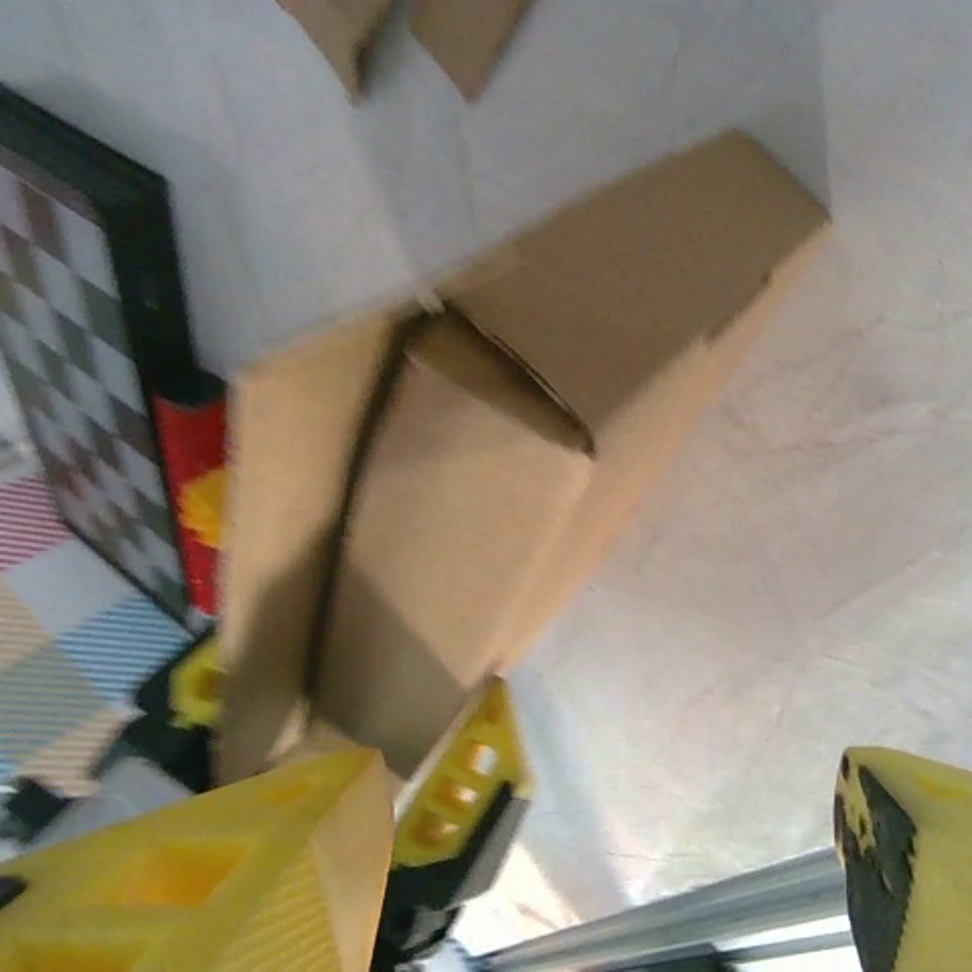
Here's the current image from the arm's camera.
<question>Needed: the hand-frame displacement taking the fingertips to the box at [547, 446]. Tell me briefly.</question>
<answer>Go 1.1 cm to the left, 1.8 cm up and 6.0 cm forward.</answer>
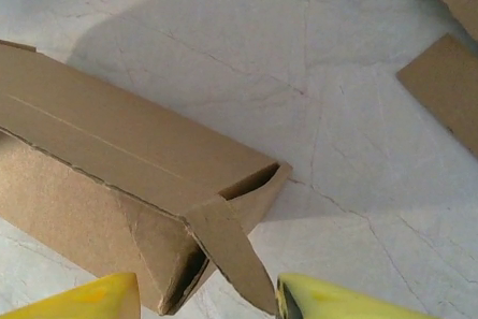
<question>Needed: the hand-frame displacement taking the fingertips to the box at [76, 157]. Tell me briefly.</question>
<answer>Go 3.7 cm to the left, 1.4 cm up and 3.8 cm forward.</answer>
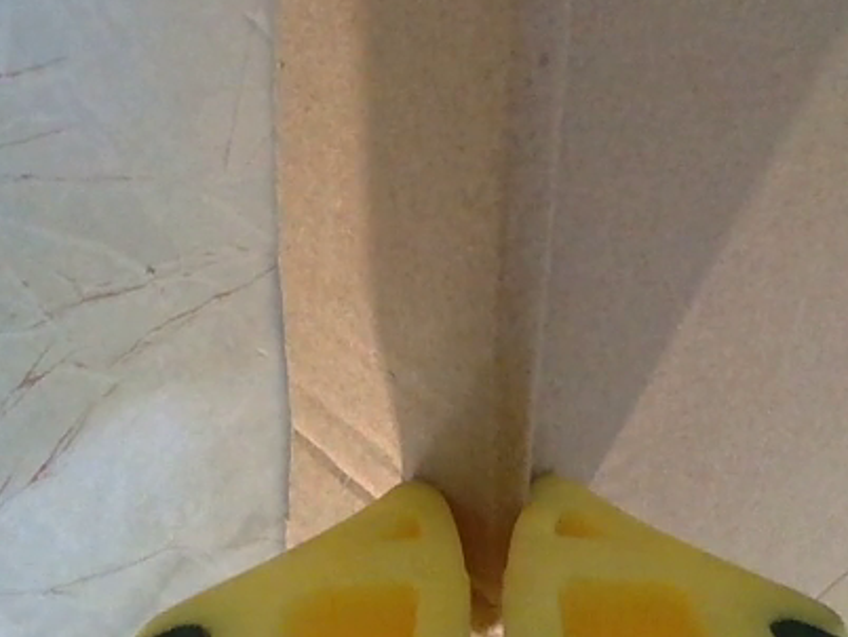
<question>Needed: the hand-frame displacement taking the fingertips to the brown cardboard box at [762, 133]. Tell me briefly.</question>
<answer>Go 3.4 cm to the right, 3.8 cm up and 2.8 cm forward.</answer>
